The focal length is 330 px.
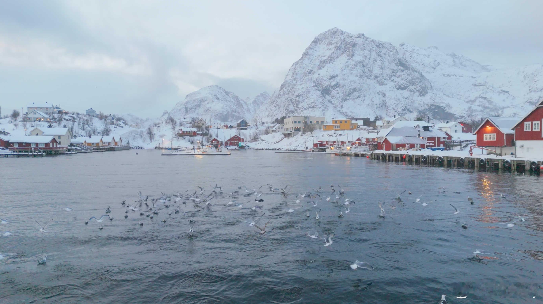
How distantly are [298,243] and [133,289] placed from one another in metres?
6.48

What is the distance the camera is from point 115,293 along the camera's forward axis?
31.6ft

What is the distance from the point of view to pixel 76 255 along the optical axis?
12.4m

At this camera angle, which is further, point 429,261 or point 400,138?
point 400,138

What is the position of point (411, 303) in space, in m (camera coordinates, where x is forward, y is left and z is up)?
(9.06, -3.88, -4.20)

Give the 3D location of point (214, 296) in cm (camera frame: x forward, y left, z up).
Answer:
(949, 165, -420)

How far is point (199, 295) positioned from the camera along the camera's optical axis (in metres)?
9.54

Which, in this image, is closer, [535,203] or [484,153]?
[535,203]

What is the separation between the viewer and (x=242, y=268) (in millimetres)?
11256

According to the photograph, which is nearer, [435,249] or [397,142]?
[435,249]

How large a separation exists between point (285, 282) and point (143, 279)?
4.55 meters

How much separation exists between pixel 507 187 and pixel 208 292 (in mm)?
28112

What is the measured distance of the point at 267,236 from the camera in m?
14.4

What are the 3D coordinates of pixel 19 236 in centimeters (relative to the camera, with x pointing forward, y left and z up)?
(1486, 1147, -383)

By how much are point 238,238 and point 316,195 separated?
11.1 metres

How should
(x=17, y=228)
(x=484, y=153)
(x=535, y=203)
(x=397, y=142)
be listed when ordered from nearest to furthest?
(x=17, y=228)
(x=535, y=203)
(x=484, y=153)
(x=397, y=142)

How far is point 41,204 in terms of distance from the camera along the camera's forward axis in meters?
22.0

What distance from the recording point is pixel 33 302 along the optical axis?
912 cm

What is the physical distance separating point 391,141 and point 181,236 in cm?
6947

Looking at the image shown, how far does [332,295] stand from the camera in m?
9.53

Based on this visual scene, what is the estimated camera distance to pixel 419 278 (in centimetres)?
1047

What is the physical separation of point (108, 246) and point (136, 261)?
2363 mm

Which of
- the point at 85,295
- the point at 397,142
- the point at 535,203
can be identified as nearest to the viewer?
the point at 85,295
